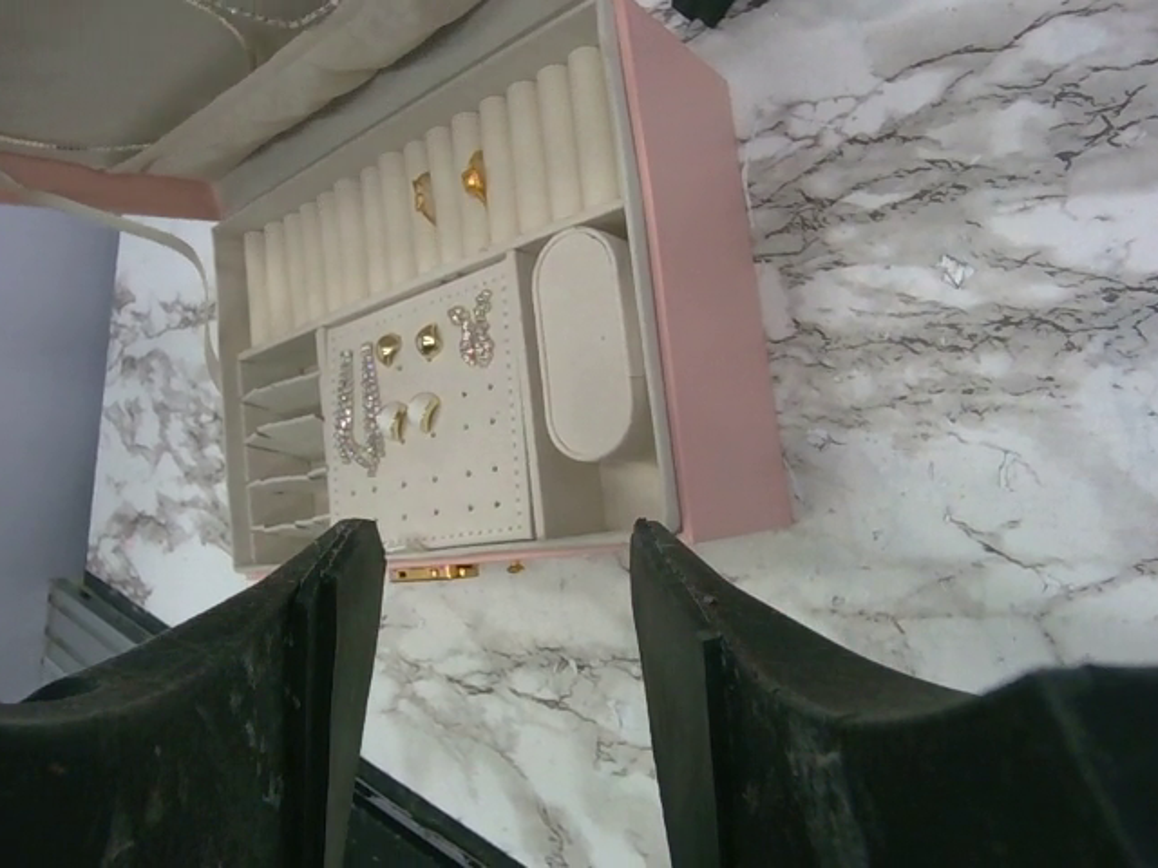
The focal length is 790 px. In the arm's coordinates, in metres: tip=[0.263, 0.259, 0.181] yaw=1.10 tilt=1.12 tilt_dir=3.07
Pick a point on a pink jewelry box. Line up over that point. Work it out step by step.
Pink jewelry box: at (677, 212)
Spot straight below the gripper: (813, 528)
Error right in the picture ≈ -0.014 m
Error up in the picture ≈ 0.097 m
Picture right, in the arm's axes = (cos(yaw), sin(yaw)) = (cos(1.10), sin(1.10)) = (0.454, 0.891)
Picture up, in the arm's axes = (-sin(yaw), cos(yaw)) = (-0.891, 0.454)
Move = error right × picture right + error up × picture up = -0.014 × (0.454, 0.891) + 0.097 × (-0.891, 0.454) = (-0.093, 0.032) m
Goal = tip + move = (0.263, 0.259) + (-0.093, 0.032) = (0.170, 0.291) m
Length of the move = √((-0.093)² + 0.032²) = 0.098 m
Lined up before the move (within 0.02 m)? 0.098 ≥ 0.02, so no
